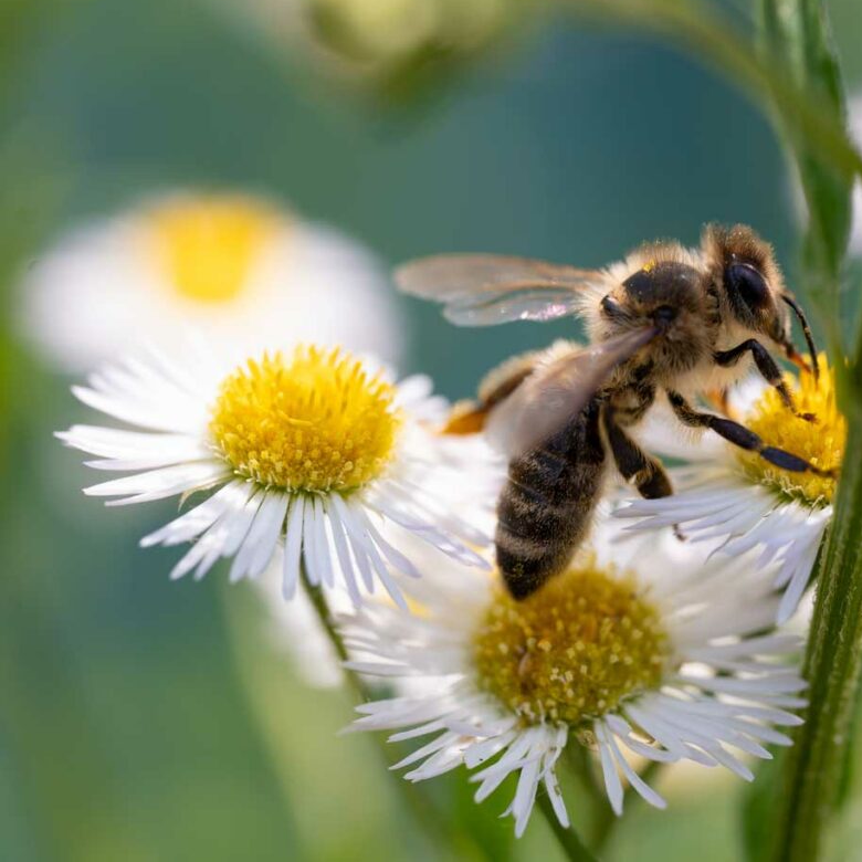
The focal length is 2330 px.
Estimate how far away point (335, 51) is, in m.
0.05
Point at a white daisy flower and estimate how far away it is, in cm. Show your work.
Location: (584, 671)
Edges: (349, 666), (796, 645)
Apparent size = √((796 - 349)² + (666 - 645)²) = 447 px
True size ≈ 1.3 cm
Distance from the camera = focal length · true size / apparent size = 2330 · 1.3 / 447 = 6.8 cm
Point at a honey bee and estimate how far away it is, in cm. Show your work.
Location: (611, 374)
Edges: (505, 447), (773, 260)
Apparent size = √((773 - 505)² + (447 - 260)²) = 327 px
True size ≈ 1.0 cm
Distance from the camera = focal length · true size / apparent size = 2330 · 1.0 / 327 = 7.1 cm
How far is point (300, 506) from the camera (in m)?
0.07
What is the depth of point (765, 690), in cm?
6.0
